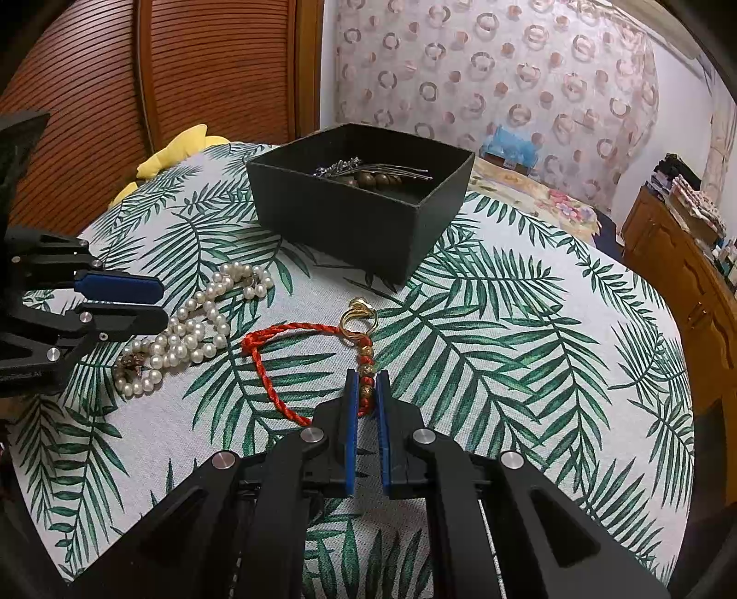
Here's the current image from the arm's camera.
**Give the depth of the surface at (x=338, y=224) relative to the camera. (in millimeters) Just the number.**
161

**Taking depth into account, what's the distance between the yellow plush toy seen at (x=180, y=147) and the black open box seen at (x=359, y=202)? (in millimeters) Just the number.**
663

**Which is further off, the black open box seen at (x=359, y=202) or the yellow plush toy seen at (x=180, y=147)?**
yellow plush toy

